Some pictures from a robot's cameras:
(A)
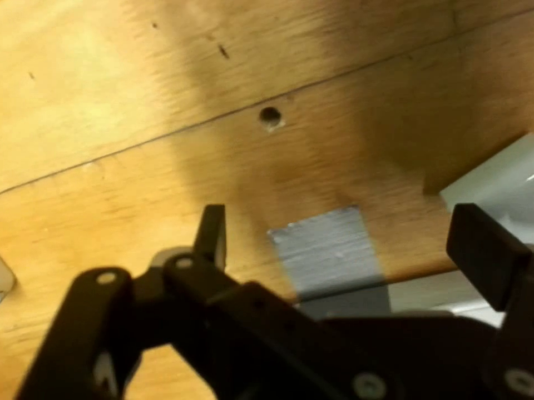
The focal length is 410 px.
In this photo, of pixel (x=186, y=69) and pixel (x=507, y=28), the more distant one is pixel (x=186, y=69).
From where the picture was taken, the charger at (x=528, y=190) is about 6.3 inches away.
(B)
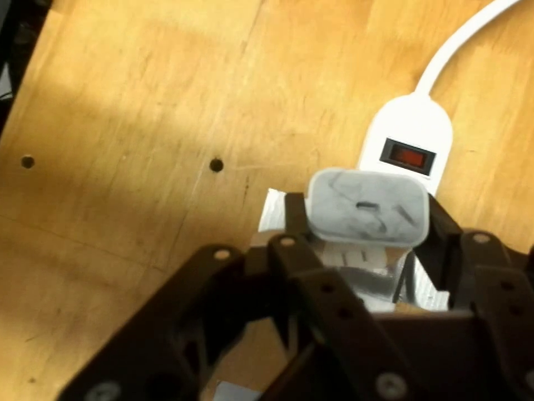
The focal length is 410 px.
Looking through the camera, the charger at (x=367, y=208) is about 5.5 inches away.
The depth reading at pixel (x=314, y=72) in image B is 11.1 inches.
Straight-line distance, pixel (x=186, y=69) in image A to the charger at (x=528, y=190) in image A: 5.9 inches.
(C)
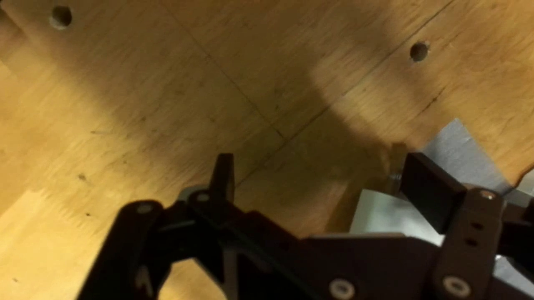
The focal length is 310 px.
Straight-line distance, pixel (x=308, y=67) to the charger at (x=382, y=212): 3.4 inches.
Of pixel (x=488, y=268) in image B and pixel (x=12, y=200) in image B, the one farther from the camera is pixel (x=12, y=200) in image B.
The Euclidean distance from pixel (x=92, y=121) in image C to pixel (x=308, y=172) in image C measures 4.6 inches.
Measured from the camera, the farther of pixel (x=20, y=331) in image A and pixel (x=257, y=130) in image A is pixel (x=20, y=331) in image A.
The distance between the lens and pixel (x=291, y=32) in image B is 11.3 inches.
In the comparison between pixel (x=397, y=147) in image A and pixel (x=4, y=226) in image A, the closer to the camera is pixel (x=397, y=147) in image A.
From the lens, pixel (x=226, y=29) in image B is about 11.5 inches away.
